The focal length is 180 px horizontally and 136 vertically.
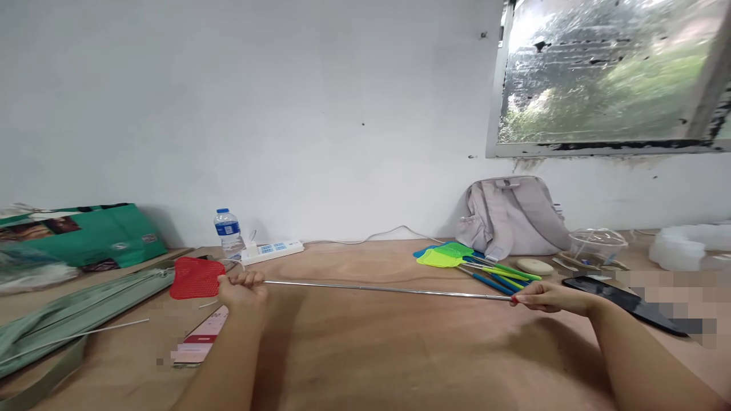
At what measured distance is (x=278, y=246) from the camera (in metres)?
0.69

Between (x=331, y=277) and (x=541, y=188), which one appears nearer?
(x=331, y=277)

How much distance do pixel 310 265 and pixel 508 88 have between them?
1100mm

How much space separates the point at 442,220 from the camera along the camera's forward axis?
764mm

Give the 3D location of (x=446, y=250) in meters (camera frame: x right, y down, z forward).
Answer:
(0.258, 0.191, 0.617)

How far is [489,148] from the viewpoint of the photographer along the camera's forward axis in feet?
2.40

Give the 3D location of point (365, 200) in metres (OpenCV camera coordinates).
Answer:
(-0.022, -0.035, 0.725)

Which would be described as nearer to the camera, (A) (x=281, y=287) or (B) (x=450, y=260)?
(A) (x=281, y=287)

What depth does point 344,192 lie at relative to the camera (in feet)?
2.35

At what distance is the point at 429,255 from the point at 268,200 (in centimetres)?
66.1

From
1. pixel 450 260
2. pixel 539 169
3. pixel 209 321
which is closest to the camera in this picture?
pixel 209 321

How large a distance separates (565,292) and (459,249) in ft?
0.97

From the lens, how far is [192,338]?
1.048ft

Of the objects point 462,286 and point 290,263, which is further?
point 290,263

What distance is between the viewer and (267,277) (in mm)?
517

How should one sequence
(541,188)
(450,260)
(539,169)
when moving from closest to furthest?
1. (450,260)
2. (541,188)
3. (539,169)

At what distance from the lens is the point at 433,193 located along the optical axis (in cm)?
73.1

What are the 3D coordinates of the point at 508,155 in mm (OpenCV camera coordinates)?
(585, -289, 772)

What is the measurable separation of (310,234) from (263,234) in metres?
0.20

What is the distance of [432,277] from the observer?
49.2 centimetres

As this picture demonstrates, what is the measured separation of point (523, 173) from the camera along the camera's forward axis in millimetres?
736

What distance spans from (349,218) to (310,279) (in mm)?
330

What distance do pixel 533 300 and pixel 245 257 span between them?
0.76m
